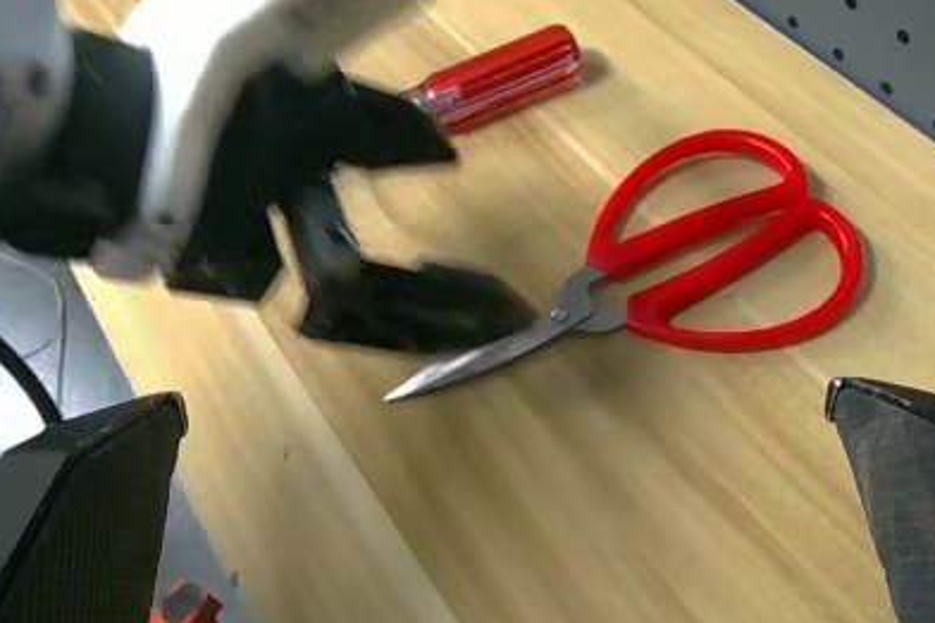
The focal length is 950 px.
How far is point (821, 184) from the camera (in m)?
0.338
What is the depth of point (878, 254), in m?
0.317
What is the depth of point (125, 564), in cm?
8.6
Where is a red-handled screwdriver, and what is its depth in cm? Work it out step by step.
Location: (535, 65)
Edges: (484, 54), (509, 111)
Size in the image = √((509 − 484)² + (111 − 54)²) = 62 px
Physical size ≈ 2.5 cm
Depth = focal length × physical size / size in the image = 950 × 2.5 / 62 = 38.3 cm
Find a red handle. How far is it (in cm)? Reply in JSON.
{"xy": [795, 213], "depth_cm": 32.5}
